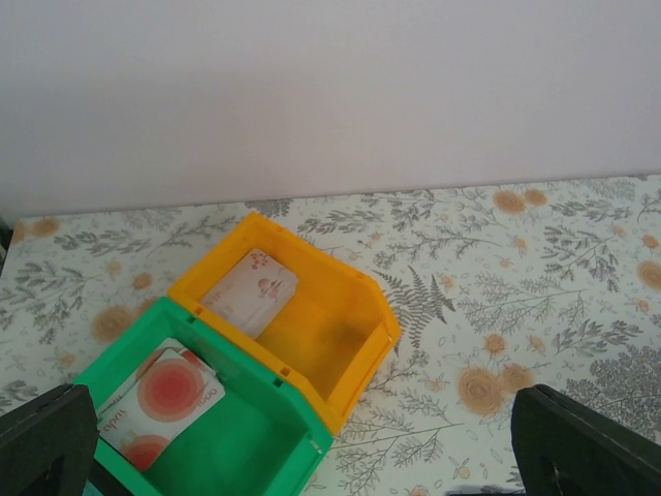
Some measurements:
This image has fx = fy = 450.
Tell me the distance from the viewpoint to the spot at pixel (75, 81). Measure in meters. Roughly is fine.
0.38 m
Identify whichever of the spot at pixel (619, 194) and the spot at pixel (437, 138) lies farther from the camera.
the spot at pixel (619, 194)
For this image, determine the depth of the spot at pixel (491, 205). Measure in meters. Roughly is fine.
0.59 m
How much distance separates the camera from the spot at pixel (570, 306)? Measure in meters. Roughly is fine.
0.51 m
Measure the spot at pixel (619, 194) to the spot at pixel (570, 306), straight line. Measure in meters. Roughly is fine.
0.22 m
